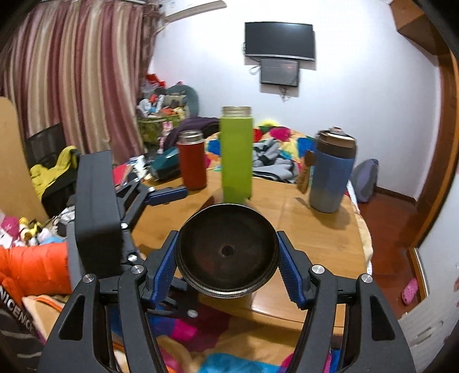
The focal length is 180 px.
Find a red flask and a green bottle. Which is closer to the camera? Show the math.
Red flask: pixel (191, 159), depth ≈ 36.4 cm
Green bottle: pixel (237, 155), depth ≈ 31.6 cm
Comparison: 31.6 < 36.4
Closer to the camera: green bottle
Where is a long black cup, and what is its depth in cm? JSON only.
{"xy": [227, 254], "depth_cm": 11.0}
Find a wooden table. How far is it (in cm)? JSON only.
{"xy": [310, 229], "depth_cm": 27.4}
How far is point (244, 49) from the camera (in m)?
1.437
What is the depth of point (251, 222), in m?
0.113
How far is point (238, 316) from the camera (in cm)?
16.1
